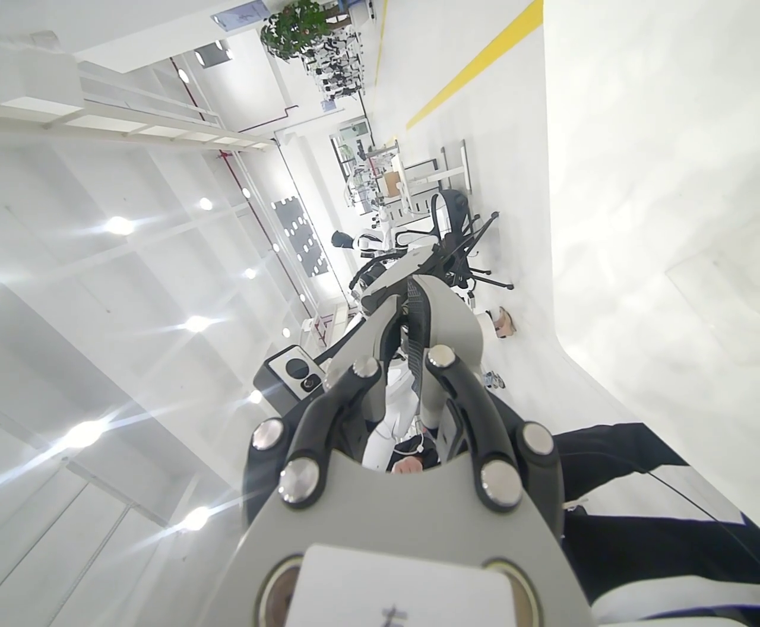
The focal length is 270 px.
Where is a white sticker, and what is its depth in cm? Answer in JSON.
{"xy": [344, 586], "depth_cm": 4.5}
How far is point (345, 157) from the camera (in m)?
6.586
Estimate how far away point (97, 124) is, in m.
3.530
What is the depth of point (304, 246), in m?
7.109
